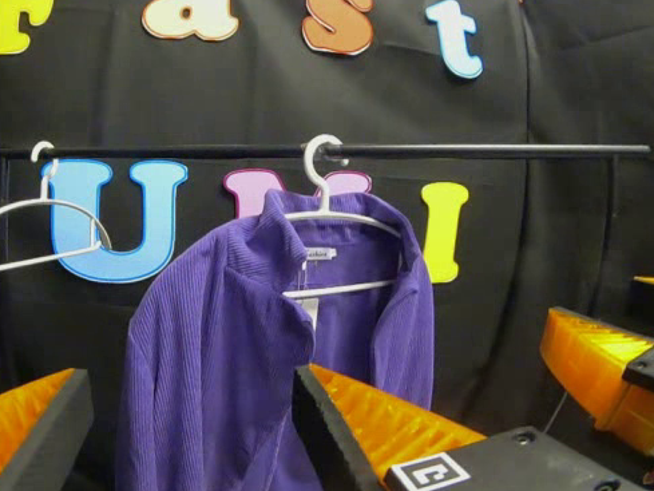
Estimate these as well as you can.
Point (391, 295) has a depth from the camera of 20.7 inches.
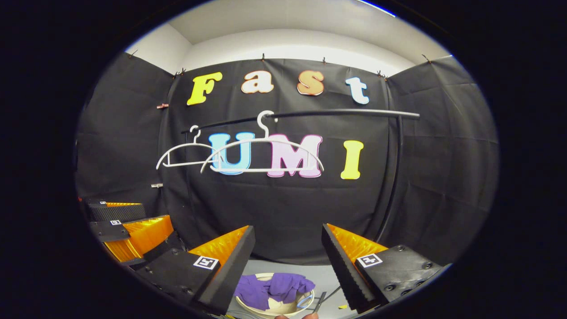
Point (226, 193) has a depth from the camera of 36.5 inches.
